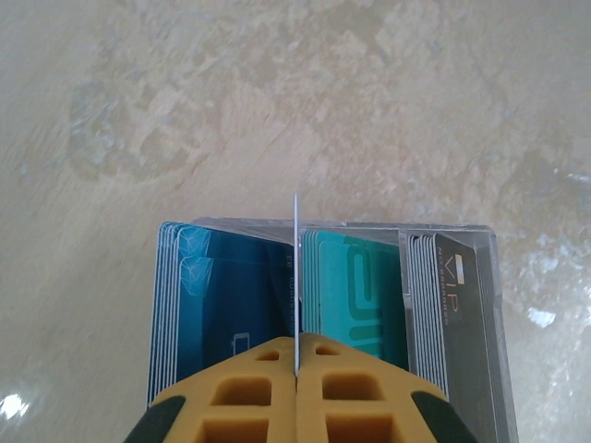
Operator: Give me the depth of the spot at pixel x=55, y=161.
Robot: Roughly 0.184 meters from the viewpoint.
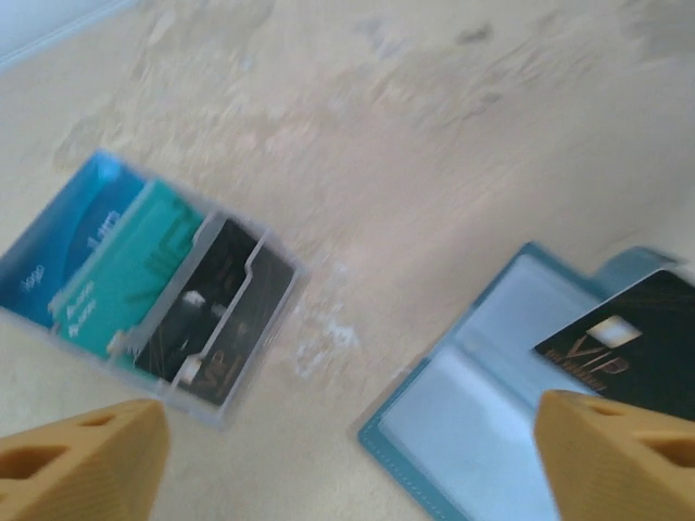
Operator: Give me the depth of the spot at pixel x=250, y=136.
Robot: Roughly 0.328 meters from the viewpoint.
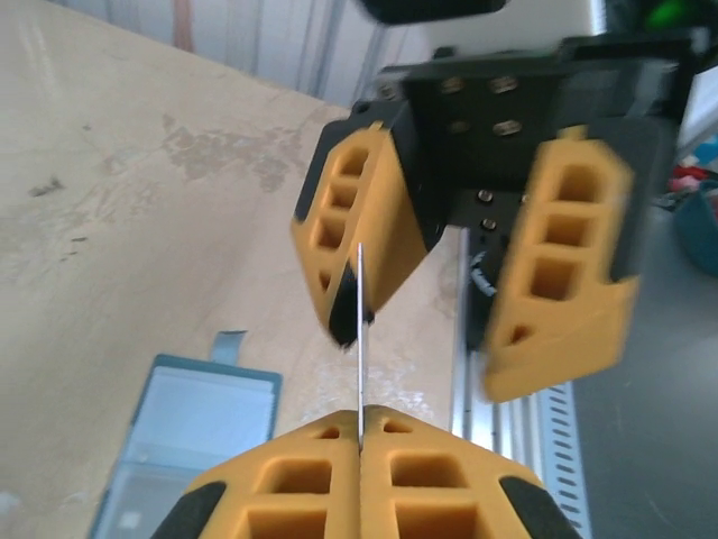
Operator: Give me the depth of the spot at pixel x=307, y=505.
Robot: Roughly 0.058 meters from the viewpoint.
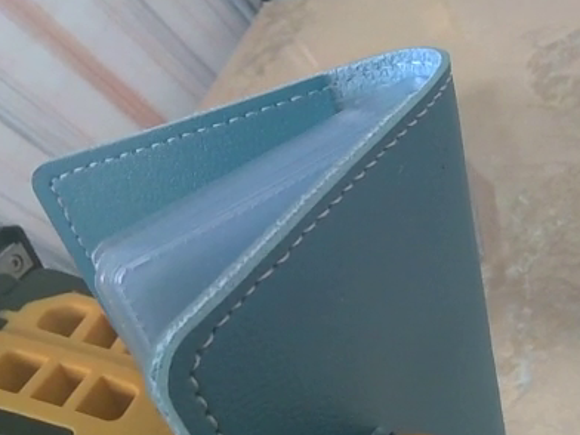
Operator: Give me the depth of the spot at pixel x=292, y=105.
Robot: Roughly 0.106 meters from the viewpoint.
